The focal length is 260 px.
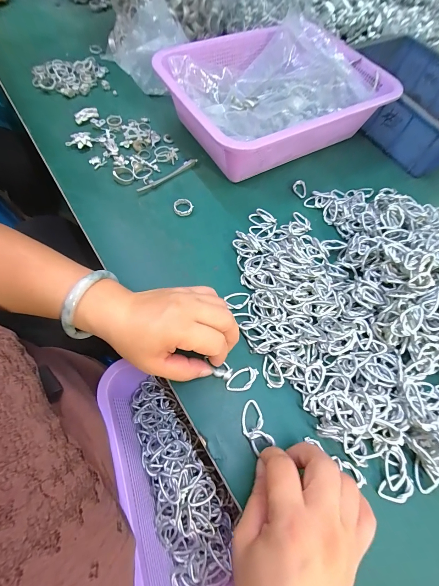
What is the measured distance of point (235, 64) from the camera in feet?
1.333

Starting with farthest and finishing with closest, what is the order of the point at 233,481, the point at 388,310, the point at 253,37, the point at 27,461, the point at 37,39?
1. the point at 37,39
2. the point at 253,37
3. the point at 388,310
4. the point at 233,481
5. the point at 27,461

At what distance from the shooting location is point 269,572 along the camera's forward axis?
14.8 centimetres

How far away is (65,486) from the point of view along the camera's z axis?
15.0 centimetres

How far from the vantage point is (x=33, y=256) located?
234mm

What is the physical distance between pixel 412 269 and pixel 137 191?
1.106 feet

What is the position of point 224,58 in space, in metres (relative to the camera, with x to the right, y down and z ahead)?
(0.008, -0.361, 0.400)

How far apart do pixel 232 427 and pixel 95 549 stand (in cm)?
12.7

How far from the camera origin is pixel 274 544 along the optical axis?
0.505 feet

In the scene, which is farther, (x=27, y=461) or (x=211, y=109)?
(x=211, y=109)

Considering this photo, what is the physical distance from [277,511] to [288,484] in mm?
18

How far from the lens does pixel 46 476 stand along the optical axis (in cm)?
14.6

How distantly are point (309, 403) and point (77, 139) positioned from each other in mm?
447

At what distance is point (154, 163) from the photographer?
37.2cm

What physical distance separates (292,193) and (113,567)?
0.410m

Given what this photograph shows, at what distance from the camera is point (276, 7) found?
0.440 m

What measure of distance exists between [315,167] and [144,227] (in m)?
0.282

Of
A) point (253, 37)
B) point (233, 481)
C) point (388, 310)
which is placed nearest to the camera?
point (233, 481)

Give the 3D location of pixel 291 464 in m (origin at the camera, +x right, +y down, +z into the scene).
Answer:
(0.053, 0.125, 0.190)

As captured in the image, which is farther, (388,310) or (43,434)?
(388,310)

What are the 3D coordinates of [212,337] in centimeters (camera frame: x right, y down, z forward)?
(-0.6, 3.7, 21.5)

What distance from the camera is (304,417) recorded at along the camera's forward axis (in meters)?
0.246

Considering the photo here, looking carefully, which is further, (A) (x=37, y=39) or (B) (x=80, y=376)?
(A) (x=37, y=39)
